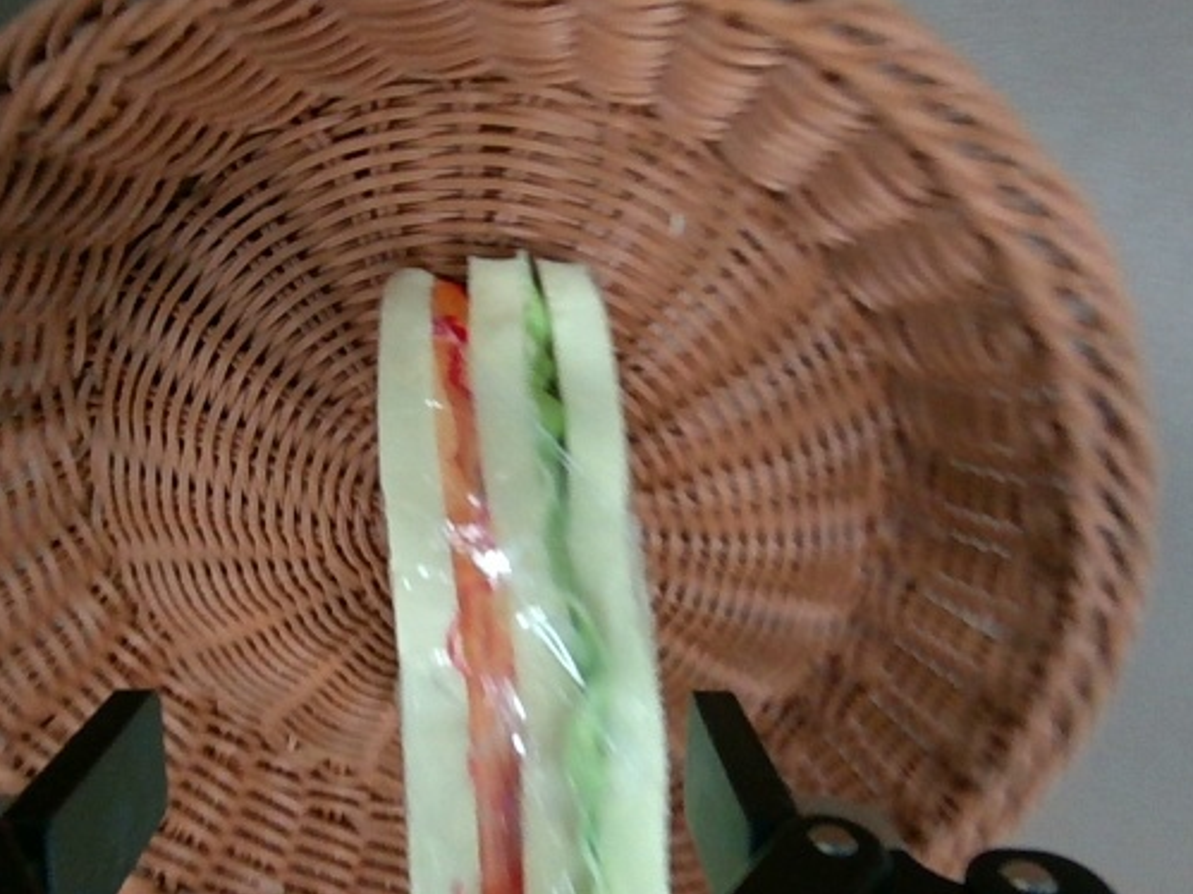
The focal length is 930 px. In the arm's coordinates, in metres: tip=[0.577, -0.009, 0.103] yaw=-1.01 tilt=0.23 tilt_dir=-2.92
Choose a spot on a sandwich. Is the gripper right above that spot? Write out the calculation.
Sandwich: at (510, 639)
Spot straight below the gripper: (438, 682)
Error right in the picture ≈ 0.013 m
Error up in the picture ≈ 0.006 m
Picture right, in the arm's axes = (cos(yaw), sin(yaw)) = (cos(-1.01), sin(-1.01)) = (0.532, -0.847)
Picture up, in the arm's axes = (-sin(yaw), cos(yaw)) = (0.847, 0.532)
Move = error right × picture right + error up × picture up = 0.013 × (0.532, -0.847) + 0.006 × (0.847, 0.532) = (0.012, -0.008) m
Target = tip + move = (0.577, -0.009) + (0.012, -0.008) = (0.589, -0.017) m
Length of the move = √(0.012² + (-0.008)²) = 0.014 m
Lined up (within 0.02 m)? 0.014 < 0.02, so yes
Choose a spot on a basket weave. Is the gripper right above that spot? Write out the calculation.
Basket weave: at (92, 376)
Spot straight below the gripper: (438, 682)
Error right in the picture ≈ -0.101 m
Error up in the picture ≈ 0.028 m
Picture right, in the arm's axes = (cos(yaw), sin(yaw)) = (cos(-1.01), sin(-1.01)) = (0.532, -0.847)
Picture up, in the arm's axes = (-sin(yaw), cos(yaw)) = (0.847, 0.532)
Move = error right × picture right + error up × picture up = -0.101 × (0.532, -0.847) + 0.028 × (0.847, 0.532) = (-0.030, 0.100) m
Target = tip + move = (0.577, -0.009) + (-0.030, 0.100) = (0.547, 0.091) m
Length of the move = √((-0.030)² + 0.100²) = 0.104 m
Lined up (within 0.02 m)? 0.104 ≥ 0.02, so no
